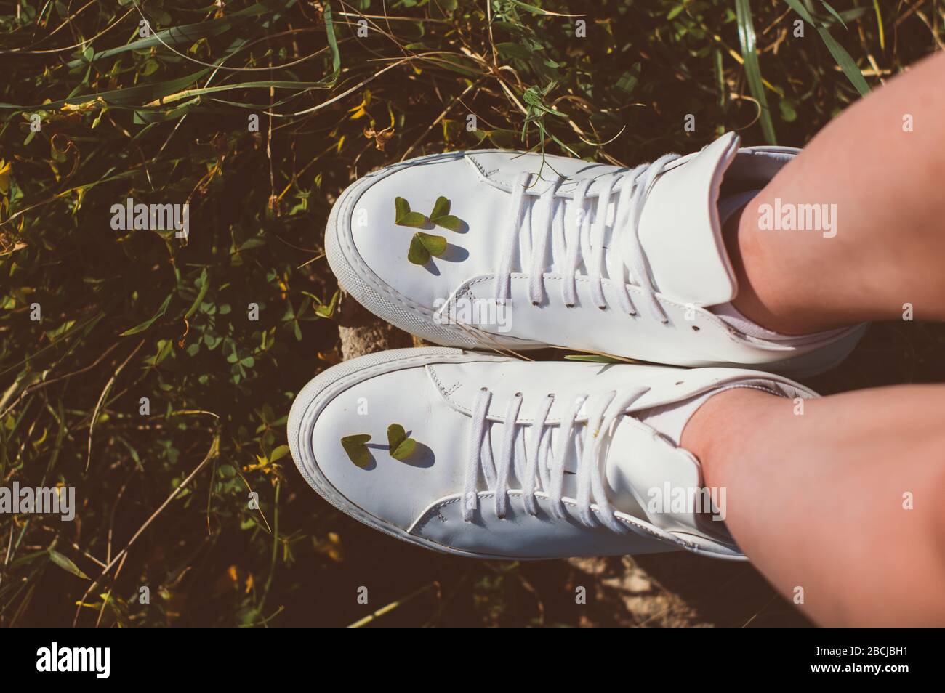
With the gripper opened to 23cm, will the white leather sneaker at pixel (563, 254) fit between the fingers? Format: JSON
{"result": true}
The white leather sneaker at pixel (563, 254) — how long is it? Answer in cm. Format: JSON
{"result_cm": 27.3}
